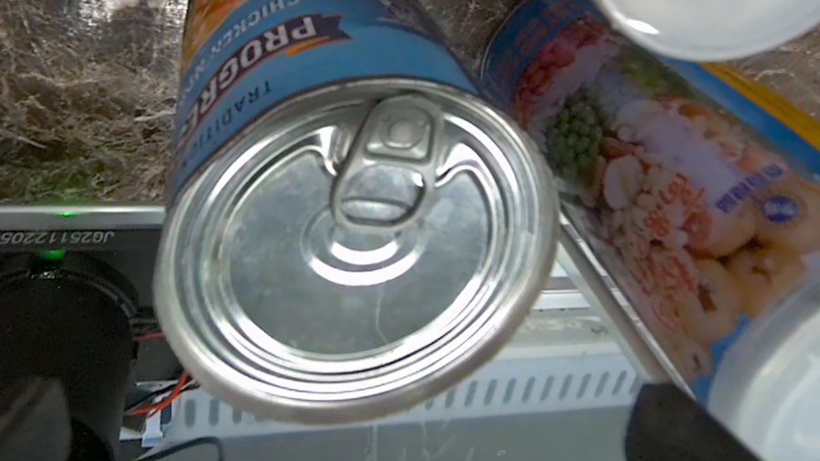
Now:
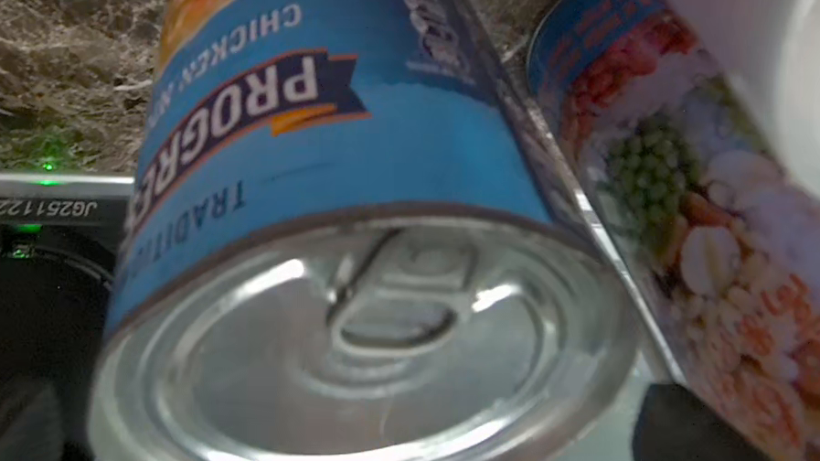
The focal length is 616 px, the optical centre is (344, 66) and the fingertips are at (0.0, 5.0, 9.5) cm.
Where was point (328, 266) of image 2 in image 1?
[329, 138]
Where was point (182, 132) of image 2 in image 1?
[217, 75]
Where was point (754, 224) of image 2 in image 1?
[650, 147]
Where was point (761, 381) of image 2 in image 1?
[665, 255]
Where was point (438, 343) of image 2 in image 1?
[414, 220]
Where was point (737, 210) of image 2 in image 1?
[637, 141]
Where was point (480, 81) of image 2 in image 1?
[427, 33]
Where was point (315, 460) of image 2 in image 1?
[328, 358]
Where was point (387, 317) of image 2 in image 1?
[375, 191]
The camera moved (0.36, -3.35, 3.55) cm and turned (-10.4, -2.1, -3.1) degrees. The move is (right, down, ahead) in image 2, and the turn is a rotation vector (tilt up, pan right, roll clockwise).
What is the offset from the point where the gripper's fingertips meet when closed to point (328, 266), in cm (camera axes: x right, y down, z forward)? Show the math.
In image 1: (329, 138)
Lens distortion: small
Corrected for the turn = (329, 138) rotated by (10.4, 2.1, 3.1) degrees = (351, 26)
Shift in y = 26 - 266 = -240 px
Pixels from centre = 26 - 66 = -40 px
Depth = (focal length * move down - pixels from centre * move ahead) / shift = (616 * (-3.35) - (-40) * 3.55) / (-240) = (-2063.6 - (-142)) / (-240) = -1921.6 / (-240) = 8.0 cm
Right of the camera ~ -0.2 cm
Down from the camera ~ 2.4 cm
Offset = (right, down, depth) - fingertips = (-0.2, 2.4, 8.0) - (0.0, 5.0, 9.5) = (-0.2, -2.6, -1.5) cm
Between the fingers? no
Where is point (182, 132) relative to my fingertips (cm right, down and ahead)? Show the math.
In image 1: (217, 75)
Lens distortion: small
Corrected for the turn = (217, 75) rotated by (10.4, 2.1, 3.1) degrees = (241, -44)
Shift in y = -44 - 132 = -176 px
Pixels from centre = -44 - 66 = -110 px
Depth = (focal length * move down - pixels from centre * move ahead) / shift = (616 * (-3.35) - (-110) * 3.55) / (-176) = (-2063.6 - (-390.5)) / (-176) = -1673.1 / (-176) = 9.5 cm
Right of the camera = (x - centre x) * depth / focal length = (182 - 344) * 9.5 / 616 = -2.5 cm
Down from the camera = (y - centre y) * depth / focal length = (132 - 66) * 9.5 / 616 = 1.0 cm
Offset = (right, down, depth) - fingertips = (-2.5, 1.0, 9.5) - (0.0, 5.0, 9.5) = (-2.5, -4.0, 0.0) cm
Between the fingers? no
